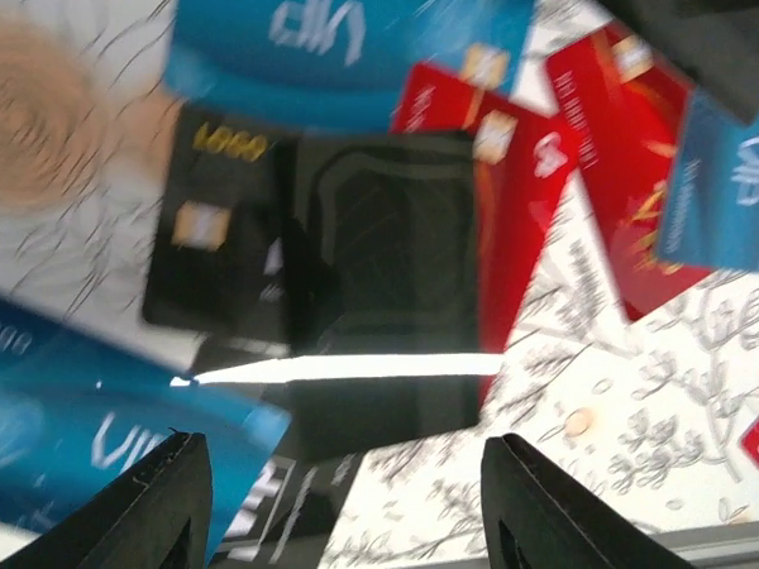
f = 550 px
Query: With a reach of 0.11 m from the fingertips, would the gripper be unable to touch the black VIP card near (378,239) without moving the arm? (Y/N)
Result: N
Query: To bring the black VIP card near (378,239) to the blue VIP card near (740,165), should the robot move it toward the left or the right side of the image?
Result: right
